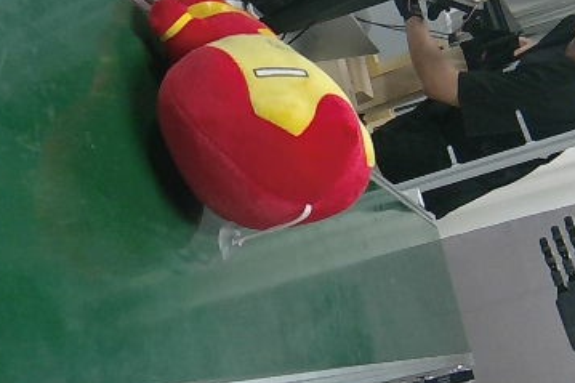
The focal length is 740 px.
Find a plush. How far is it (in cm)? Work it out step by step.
Pixel: (269, 141)
Endpoints: (188, 180), (292, 50)
Size in the image = sqrt((292 - 188)^2 + (180 - 50)^2) = 166 px
Actual size ≈ 10.2 cm
Depth = focal length * actual size / size in the image = 740 * 10.2 / 166 = 45.5 cm
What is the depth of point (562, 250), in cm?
133.0
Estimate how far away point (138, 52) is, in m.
0.465
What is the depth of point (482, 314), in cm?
168.5
